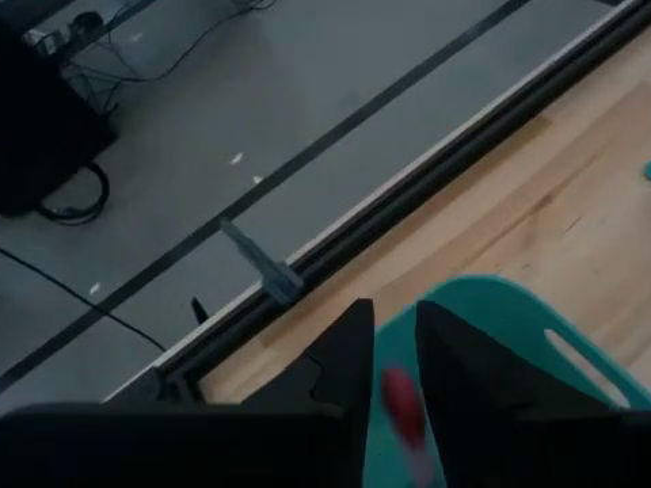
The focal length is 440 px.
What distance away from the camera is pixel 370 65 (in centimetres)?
184.6

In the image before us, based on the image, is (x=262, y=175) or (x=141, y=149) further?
(x=141, y=149)

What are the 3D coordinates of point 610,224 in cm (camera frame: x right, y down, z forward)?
(19.9, -1.4, 28.9)

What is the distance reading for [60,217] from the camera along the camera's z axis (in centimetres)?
190.7

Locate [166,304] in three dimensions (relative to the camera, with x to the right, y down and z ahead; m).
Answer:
(-0.534, 0.204, 1.528)

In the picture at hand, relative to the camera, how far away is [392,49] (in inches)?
72.94

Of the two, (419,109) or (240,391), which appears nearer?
(240,391)

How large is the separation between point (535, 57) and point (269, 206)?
1119mm

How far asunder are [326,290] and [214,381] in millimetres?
107

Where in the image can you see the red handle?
(403, 405)

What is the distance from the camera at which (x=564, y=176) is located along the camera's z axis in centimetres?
32.0

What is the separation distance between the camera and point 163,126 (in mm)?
2094

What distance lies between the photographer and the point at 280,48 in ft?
6.999

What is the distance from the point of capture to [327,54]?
1.986 m

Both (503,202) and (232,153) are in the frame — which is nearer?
(503,202)

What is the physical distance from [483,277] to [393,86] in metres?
1.657

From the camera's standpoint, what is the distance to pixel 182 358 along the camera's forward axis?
336mm

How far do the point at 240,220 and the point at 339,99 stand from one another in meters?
0.644

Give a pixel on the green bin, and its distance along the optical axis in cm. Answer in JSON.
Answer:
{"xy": [559, 359], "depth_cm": 20.8}
